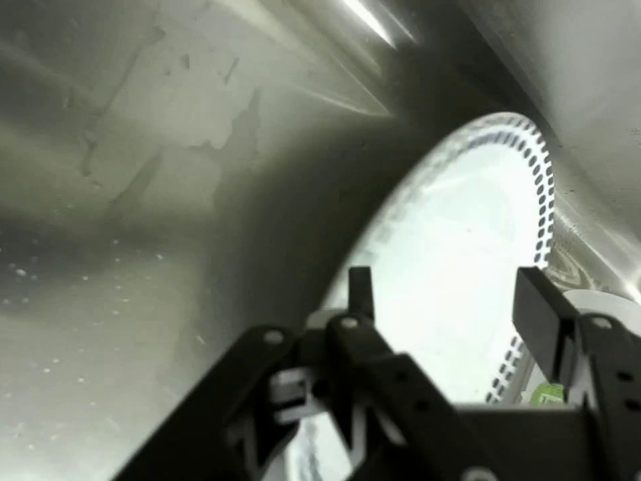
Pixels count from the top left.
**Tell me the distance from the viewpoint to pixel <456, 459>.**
7.1 centimeters

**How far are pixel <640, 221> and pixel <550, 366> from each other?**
30.7 centimeters

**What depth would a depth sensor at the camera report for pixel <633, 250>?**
42.1 centimeters

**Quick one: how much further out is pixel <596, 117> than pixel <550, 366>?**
13.4 centimeters

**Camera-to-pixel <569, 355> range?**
12.3 centimeters

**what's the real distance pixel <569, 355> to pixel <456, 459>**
6.8 centimeters

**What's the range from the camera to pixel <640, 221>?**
37.0 centimeters

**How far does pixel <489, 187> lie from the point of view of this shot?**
26.7 centimeters

